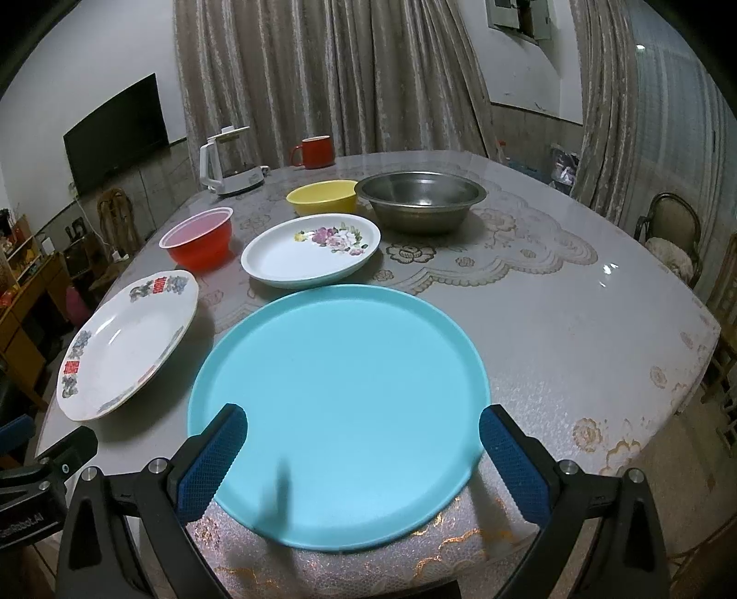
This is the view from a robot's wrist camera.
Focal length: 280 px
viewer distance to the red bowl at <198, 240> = 293 millimetres.
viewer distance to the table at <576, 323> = 212 millimetres.
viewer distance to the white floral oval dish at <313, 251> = 321 millimetres.
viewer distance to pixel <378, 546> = 114 millimetres.
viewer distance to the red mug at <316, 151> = 658 millimetres.
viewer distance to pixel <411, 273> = 283 millimetres.
